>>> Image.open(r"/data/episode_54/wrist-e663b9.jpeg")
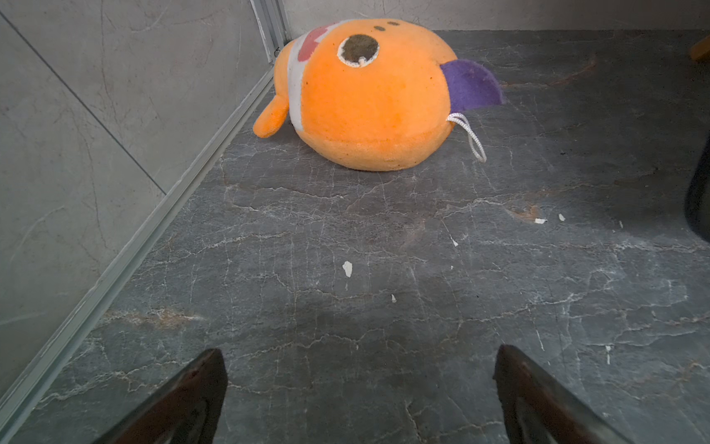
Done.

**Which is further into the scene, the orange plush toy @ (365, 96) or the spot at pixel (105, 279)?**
The spot at pixel (105, 279) sits farther back.

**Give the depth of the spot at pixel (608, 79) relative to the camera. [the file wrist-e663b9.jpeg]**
Its depth is about 258 mm.

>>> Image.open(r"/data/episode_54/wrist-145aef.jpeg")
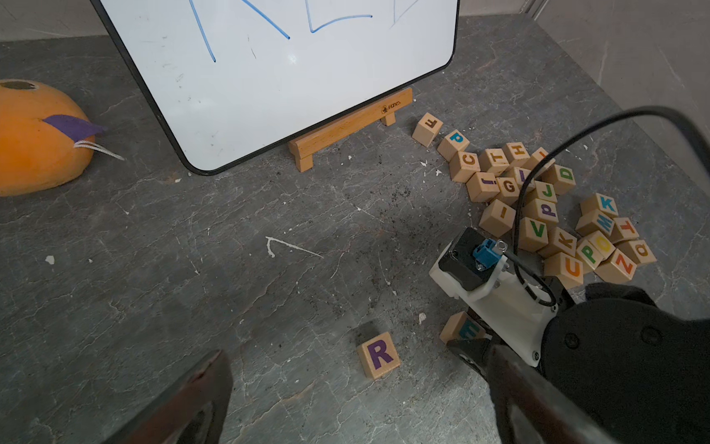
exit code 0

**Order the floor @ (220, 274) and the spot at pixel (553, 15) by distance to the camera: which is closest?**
That would be the floor @ (220, 274).

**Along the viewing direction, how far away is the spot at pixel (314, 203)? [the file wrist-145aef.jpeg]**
The spot at pixel (314, 203) sits about 352 mm away.

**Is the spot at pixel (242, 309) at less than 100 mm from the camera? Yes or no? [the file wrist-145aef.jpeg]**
No.

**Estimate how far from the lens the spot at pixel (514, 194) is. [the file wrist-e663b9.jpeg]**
Depth: 196 mm.

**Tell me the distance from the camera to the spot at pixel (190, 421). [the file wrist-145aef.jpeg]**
Its depth is about 81 mm.

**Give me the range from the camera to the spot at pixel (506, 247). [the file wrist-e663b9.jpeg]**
Around 175 mm.

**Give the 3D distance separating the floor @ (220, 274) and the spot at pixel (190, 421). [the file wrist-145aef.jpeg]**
They're about 238 mm apart.

